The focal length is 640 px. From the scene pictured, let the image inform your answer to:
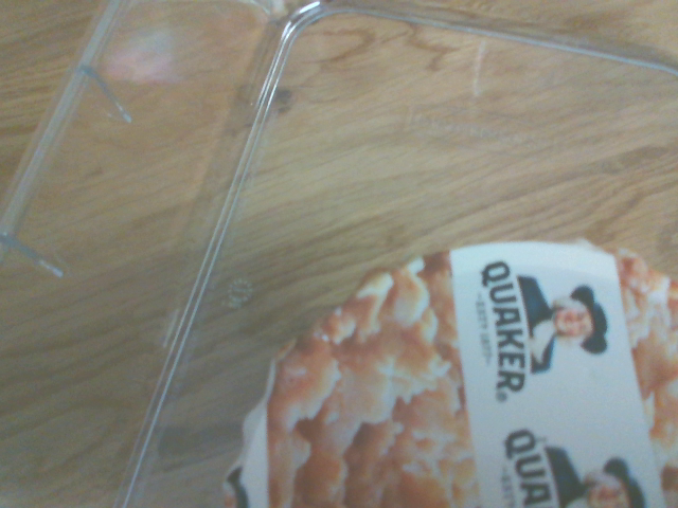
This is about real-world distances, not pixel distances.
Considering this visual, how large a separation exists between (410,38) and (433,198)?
0.256 ft

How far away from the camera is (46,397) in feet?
0.801

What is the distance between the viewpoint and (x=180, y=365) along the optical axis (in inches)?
9.71

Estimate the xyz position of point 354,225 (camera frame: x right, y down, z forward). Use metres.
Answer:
(0.006, -0.009, 0.258)

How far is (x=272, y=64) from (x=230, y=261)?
0.304 feet

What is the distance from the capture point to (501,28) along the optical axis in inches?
11.11

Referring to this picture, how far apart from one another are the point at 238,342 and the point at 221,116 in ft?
0.323

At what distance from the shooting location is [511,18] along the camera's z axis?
11.13 inches

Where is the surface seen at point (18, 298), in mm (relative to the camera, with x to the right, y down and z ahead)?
(-126, 20, 254)

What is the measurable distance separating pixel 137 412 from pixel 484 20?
0.712 feet

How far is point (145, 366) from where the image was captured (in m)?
0.247

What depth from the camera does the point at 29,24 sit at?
11.31 inches

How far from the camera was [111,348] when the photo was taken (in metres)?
0.250

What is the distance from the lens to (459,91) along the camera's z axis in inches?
10.82

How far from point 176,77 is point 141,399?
13.5 cm

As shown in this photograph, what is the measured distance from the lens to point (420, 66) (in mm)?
281

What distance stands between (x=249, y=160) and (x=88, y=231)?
2.81 inches

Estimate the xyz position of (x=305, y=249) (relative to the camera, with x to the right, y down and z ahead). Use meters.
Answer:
(-0.014, 0.001, 0.257)
